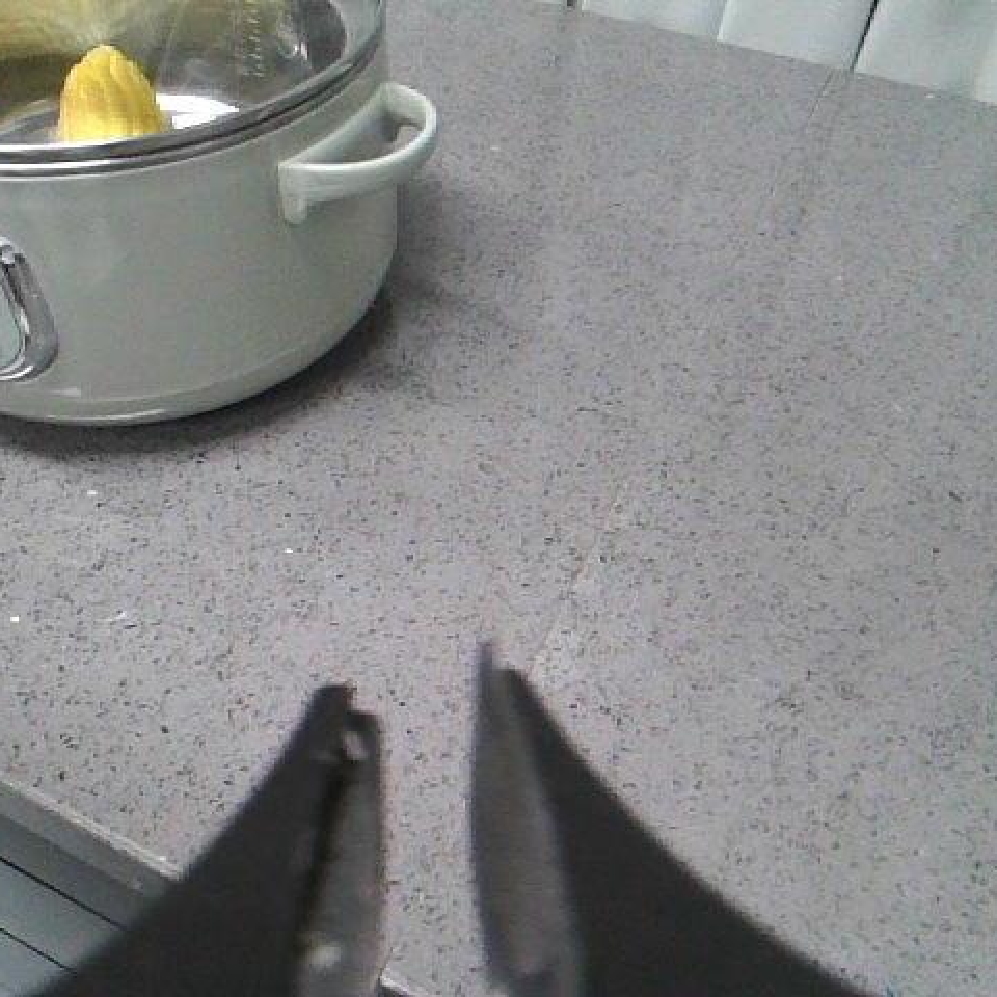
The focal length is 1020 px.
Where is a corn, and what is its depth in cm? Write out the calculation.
Position in the image: (106, 102)
Opposite edges: (63, 93), (154, 93)
Size in pixels = 154 − 63 = 91 px
Physical size ≈ 4.0 cm
Depth = focal length × physical size / size in pixels = 1020 × 4.0 / 91 = 44.8 cm
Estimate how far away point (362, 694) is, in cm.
10.7
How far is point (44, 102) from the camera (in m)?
0.517
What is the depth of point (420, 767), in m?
0.340
